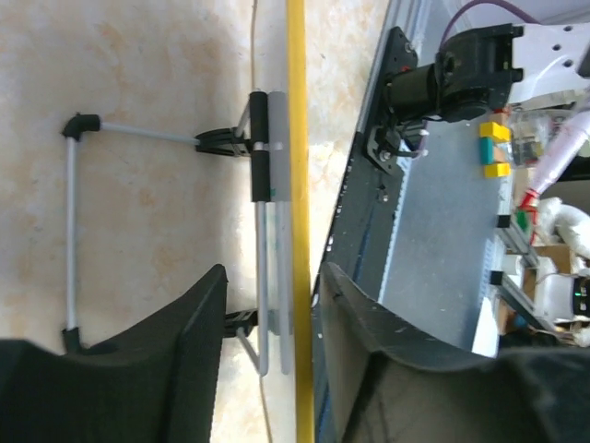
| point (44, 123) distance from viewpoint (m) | 0.234 |
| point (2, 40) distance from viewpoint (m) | 0.218 |
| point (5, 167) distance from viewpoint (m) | 0.218 |
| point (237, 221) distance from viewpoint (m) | 0.347 |
